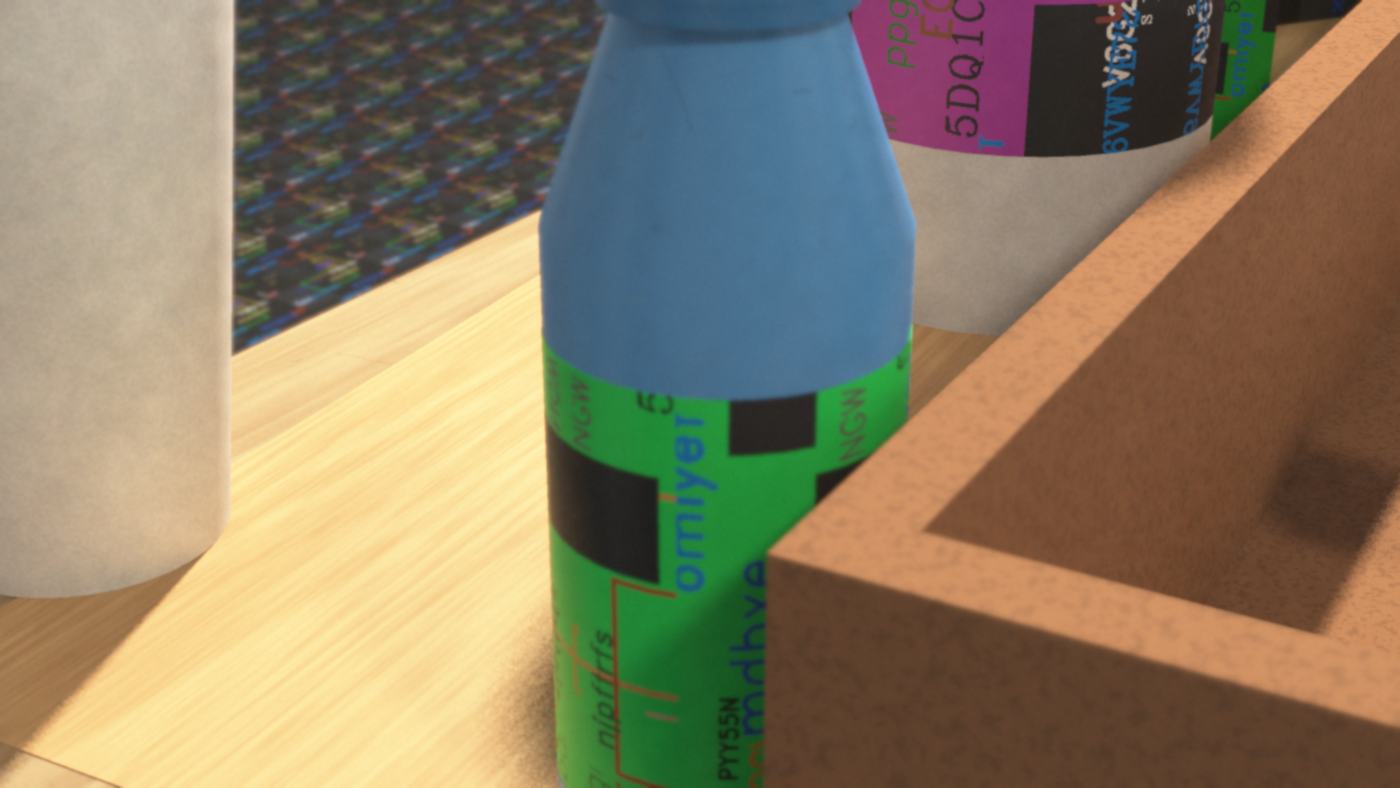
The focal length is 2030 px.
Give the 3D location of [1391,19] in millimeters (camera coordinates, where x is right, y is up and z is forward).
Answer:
(129, 70, 379)

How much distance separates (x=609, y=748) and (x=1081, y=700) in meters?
0.08

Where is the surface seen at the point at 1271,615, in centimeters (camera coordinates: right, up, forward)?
(9.1, -3.5, 32.5)

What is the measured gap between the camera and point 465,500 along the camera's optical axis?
0.37 metres

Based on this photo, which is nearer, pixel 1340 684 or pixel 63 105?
pixel 1340 684

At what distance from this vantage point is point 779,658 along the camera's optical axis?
0.20m

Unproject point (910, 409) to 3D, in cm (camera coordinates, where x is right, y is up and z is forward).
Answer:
(4.1, -0.3, 40.0)

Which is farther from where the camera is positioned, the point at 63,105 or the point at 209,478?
the point at 209,478

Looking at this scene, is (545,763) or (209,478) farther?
(209,478)

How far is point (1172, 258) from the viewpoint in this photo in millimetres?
269

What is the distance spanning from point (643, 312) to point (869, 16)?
0.21 m

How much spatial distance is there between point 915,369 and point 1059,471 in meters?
0.18

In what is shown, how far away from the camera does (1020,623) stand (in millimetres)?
186

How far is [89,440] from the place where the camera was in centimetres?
32.3

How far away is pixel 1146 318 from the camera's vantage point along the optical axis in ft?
0.85

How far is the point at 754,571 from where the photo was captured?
23.3 centimetres

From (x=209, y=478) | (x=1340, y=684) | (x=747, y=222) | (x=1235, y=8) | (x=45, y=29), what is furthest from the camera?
(x=1235, y=8)

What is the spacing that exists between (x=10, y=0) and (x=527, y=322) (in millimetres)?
171

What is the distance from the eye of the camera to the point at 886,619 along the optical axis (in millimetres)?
194

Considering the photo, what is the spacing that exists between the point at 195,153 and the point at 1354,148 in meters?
0.20

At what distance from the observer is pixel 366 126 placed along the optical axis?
9.768 ft

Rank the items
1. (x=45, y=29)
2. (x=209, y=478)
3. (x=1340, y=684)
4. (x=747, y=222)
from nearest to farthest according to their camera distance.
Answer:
(x=1340, y=684)
(x=747, y=222)
(x=45, y=29)
(x=209, y=478)

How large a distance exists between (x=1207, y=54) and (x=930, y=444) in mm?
235
